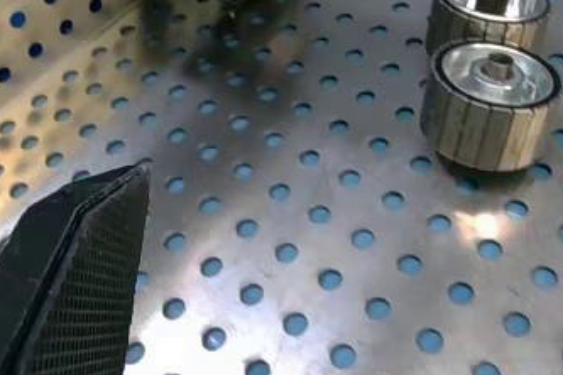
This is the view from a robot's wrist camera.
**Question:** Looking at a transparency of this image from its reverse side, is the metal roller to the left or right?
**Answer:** left

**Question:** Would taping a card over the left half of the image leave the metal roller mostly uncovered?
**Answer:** yes

